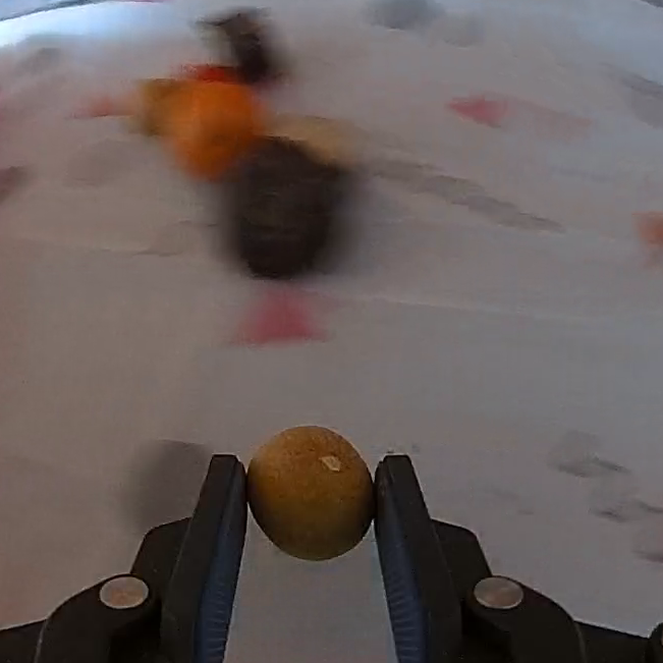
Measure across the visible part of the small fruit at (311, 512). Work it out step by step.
True size ≈ 2.5 cm
Endpoints: (308, 426), (313, 561)
Apparent size = √((313 - 308)² + (561 - 426)²) = 135 px
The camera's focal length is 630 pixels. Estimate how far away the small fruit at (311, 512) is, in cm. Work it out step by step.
Depth = focal length × true size / apparent size = 630 × 2.5 / 135 = 11.7 cm
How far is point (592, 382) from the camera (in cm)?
16.3
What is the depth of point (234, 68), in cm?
26.2
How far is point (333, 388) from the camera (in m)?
0.179
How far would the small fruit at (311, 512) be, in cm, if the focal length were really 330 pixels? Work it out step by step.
Depth = focal length × true size / apparent size = 330 × 2.5 / 135 = 6.1 cm
